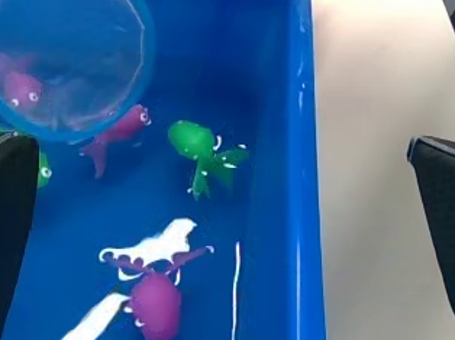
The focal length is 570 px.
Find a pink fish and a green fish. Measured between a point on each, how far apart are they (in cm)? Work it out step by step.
Pink fish: pixel (96, 149), depth: about 24.8 cm
Green fish: pixel (191, 139), depth: about 24.8 cm
Gap across the image: about 4.2 cm
Depth gap = 24.8 - 24.8 = 0.0 cm
Total distance = sqrt(gap across the image^2 + depth gap^2) = sqrt(4.2^2 + 0.0^2) = 4.2 cm
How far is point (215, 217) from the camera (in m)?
0.24
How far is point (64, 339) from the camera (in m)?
0.19
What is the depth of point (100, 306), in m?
0.20
